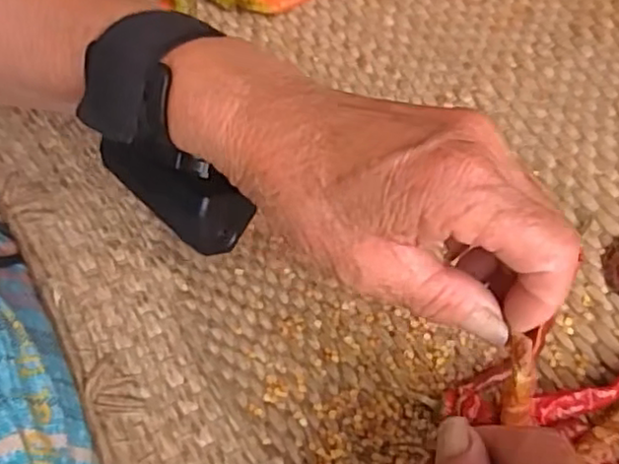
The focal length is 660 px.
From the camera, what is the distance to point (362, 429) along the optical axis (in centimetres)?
30.1

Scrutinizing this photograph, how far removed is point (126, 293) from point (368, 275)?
0.158 meters

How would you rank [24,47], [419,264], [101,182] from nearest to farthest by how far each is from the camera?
[419,264] < [24,47] < [101,182]

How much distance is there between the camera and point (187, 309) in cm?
33.3

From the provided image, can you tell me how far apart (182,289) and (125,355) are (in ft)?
0.145

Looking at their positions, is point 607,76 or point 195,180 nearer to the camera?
point 195,180

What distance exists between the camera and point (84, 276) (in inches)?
13.04

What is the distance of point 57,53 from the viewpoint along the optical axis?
0.801 ft

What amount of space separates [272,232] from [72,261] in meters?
0.100

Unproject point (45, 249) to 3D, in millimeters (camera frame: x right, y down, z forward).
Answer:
(-129, 10, 338)

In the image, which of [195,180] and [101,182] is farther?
[101,182]

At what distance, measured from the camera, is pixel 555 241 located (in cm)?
19.3

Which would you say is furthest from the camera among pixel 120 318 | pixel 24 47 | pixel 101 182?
pixel 101 182

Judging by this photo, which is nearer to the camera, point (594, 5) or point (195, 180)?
point (195, 180)

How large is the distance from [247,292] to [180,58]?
0.145 metres

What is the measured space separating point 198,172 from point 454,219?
116 mm

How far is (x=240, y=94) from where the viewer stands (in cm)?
22.3

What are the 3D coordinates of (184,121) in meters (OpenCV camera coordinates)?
(-0.041, -0.036, 0.227)

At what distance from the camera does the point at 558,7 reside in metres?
0.403

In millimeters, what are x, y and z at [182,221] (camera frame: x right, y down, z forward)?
(-52, -4, 279)

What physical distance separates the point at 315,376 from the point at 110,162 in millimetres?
136

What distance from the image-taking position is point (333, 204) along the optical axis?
0.687ft

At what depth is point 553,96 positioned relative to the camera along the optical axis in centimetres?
37.4
